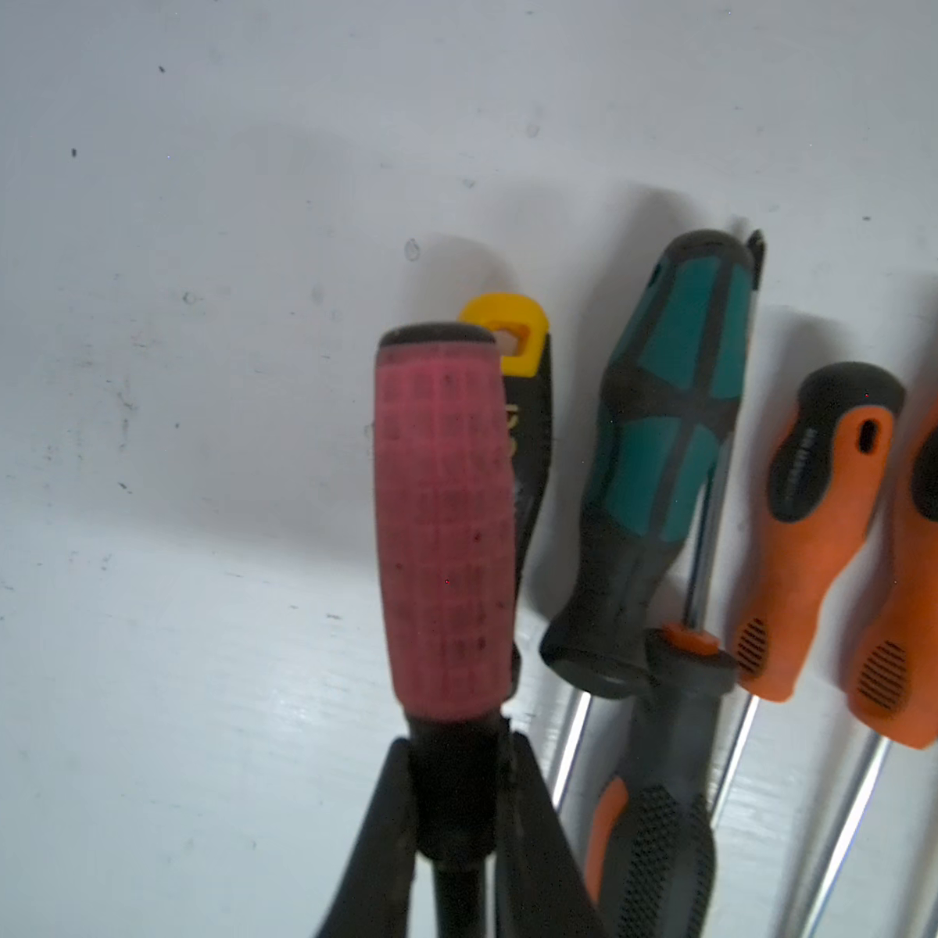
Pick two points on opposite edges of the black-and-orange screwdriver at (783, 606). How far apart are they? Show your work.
Real size ~ 12.5 cm
Edges: (719, 818), (858, 362)
Size in pixels = sqrt((858 - 719)**2 + (818 - 362)**2) = 477 px
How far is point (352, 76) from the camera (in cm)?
14.3
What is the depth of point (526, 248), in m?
0.145
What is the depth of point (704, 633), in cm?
13.9
